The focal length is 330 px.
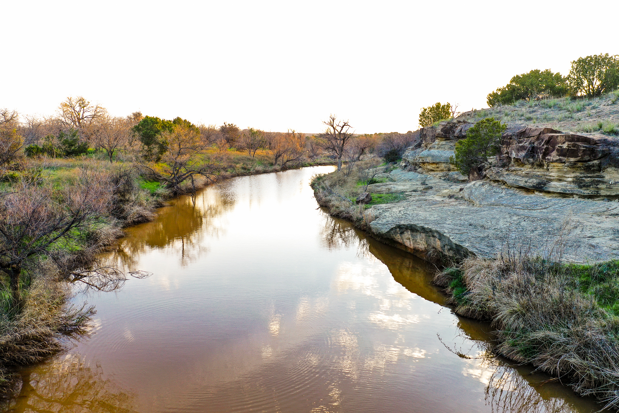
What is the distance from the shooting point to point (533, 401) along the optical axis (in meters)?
5.27

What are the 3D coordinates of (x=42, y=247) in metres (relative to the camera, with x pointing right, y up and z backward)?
(-5.45, -0.83, -6.63)

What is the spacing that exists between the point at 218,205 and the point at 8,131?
1228 cm

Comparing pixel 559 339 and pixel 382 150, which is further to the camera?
pixel 382 150

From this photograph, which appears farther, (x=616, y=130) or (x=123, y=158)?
(x=123, y=158)

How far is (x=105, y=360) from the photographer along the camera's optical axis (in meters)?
6.59

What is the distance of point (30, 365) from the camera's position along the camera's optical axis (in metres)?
6.24

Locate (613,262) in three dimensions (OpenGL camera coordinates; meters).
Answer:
(6.22, -1.15, -6.67)

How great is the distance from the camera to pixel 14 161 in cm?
1020

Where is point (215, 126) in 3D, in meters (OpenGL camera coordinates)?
(-18.88, 16.05, -65.44)

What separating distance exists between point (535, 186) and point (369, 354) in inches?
337

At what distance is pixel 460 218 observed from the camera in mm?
11070

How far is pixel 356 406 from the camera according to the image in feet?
17.8

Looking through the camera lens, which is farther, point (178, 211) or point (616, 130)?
point (178, 211)

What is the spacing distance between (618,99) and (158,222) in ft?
77.8

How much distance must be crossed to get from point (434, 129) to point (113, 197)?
21916 mm

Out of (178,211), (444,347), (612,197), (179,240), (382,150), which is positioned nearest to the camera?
(444,347)

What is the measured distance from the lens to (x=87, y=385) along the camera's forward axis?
5910 mm

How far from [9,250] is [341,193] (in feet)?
56.9

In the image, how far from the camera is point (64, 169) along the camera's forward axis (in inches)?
693

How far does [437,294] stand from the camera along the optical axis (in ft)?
30.8

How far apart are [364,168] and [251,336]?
22.9 m

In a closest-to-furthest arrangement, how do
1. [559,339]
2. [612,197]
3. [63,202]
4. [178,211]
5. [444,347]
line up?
[559,339] → [444,347] → [612,197] → [63,202] → [178,211]
